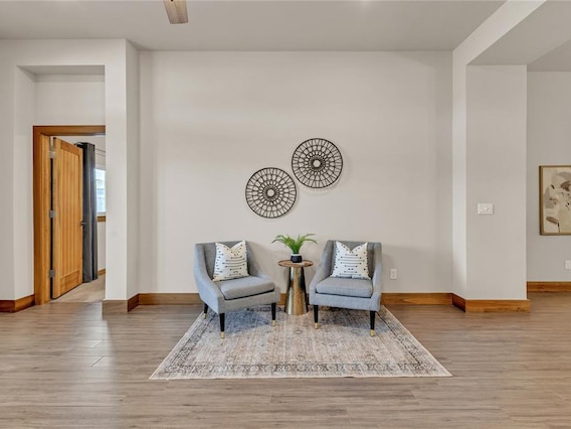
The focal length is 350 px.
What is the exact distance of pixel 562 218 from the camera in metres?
4.94

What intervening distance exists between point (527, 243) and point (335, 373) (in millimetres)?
4063

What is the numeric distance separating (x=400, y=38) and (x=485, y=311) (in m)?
3.37

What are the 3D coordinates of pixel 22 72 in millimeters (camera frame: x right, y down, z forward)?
(-3211, -1740, 4323)

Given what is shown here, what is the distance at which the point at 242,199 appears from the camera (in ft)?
14.7

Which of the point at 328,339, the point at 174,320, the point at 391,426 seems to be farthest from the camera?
the point at 174,320

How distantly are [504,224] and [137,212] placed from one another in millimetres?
4525

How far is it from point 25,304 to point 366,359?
13.6ft

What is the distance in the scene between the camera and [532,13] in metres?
2.90

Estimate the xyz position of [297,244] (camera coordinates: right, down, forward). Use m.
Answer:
(0.14, 0.35, 4.11)

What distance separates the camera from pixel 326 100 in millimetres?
4425

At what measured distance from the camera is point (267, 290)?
3668 mm

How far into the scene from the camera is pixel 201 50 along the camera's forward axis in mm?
4429

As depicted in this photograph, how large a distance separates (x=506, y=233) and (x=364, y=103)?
2343mm

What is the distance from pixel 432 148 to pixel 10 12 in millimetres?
4915

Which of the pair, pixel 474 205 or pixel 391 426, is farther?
pixel 474 205

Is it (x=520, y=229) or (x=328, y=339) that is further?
(x=520, y=229)

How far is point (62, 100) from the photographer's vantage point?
4492mm

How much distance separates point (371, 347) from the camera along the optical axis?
3068mm

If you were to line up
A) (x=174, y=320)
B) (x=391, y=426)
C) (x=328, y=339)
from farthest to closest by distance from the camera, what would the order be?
(x=174, y=320), (x=328, y=339), (x=391, y=426)

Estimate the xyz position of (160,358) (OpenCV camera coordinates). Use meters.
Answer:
(-1.04, 1.19, 2.92)

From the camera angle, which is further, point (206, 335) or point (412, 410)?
point (206, 335)

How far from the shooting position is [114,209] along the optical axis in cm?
420
